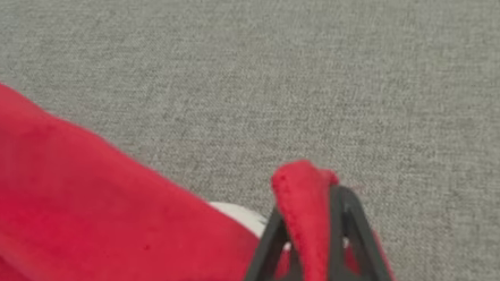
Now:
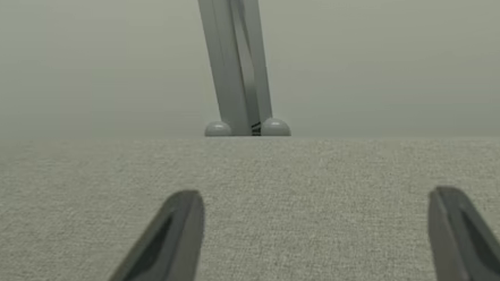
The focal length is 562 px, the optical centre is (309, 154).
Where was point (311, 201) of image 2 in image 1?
[246, 9]
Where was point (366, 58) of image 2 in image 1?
out of view
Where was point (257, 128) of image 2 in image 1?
out of view
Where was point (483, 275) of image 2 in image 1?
on the gripper
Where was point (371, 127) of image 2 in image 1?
out of view
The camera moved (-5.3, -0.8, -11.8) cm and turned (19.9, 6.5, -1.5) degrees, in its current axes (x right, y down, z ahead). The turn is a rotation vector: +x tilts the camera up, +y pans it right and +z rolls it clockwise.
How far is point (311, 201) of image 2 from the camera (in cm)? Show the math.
Match in image 1: (246, 9)
Lens distortion: small
With the camera's turn undone = (246, 9) rotated by (-19.9, -6.5, 1.5) degrees = (184, 204)
Disparity in x = 184 - 311 = -127 px
Pixels from centre = 184 - 309 = -125 px
Depth = (focal length * move right - pixels from centre * move ahead) / disparity = (562 * (-5.3) - (-125) * (-11.8)) / (-127) = (-2978.6 - 1475) / (-127) = -4453.6 / (-127) = 35.1 cm
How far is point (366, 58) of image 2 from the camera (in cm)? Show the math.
Match in image 1: out of view, so can't triangulate
Depth ~ 69.5 cm
